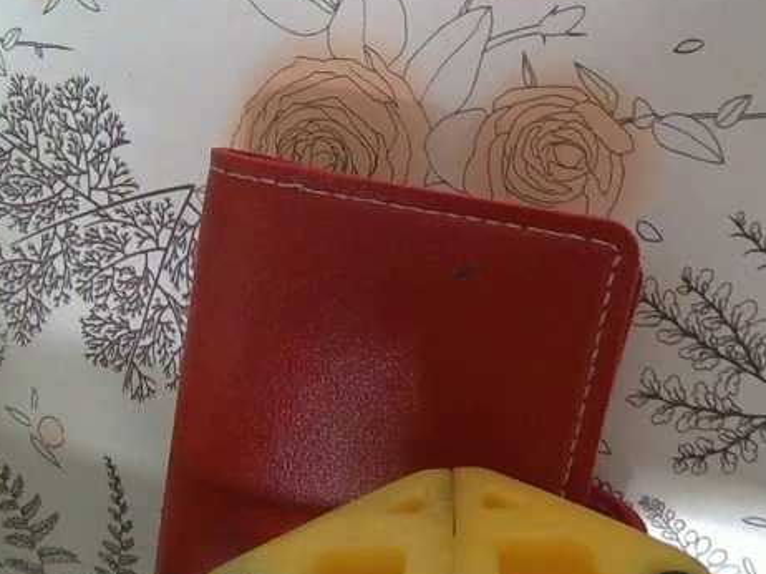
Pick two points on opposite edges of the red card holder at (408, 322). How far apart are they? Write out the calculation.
Actual span: about 7.2 cm
Edge pixels: (177, 393), (596, 446)
Apparent span = sqrt((596 - 177)^2 + (446 - 393)^2) = 422 px
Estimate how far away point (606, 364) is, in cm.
9.3
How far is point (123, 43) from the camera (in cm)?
13.1
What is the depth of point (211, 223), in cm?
10.7
